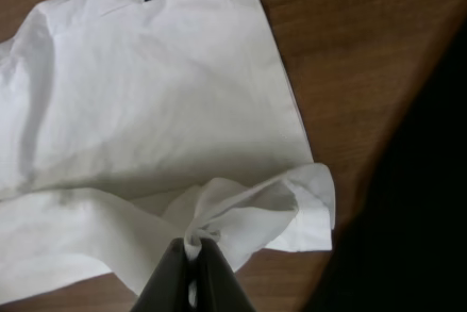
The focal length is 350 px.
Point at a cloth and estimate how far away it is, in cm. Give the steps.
Position in the image: (85, 141)
Endpoints: (42, 3), (103, 273)
Apparent span = sqrt((103 - 42)^2 + (273 - 3)^2) = 277 px
Physical span ≈ 26.7 cm
Distance = focal length * physical span / apparent span = 350 * 26.7 / 277 = 33.7 cm
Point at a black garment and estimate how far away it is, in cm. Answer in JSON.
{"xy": [437, 256], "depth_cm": 25.6}
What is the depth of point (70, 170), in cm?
34.0
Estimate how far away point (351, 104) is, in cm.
26.5
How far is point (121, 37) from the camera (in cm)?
30.7
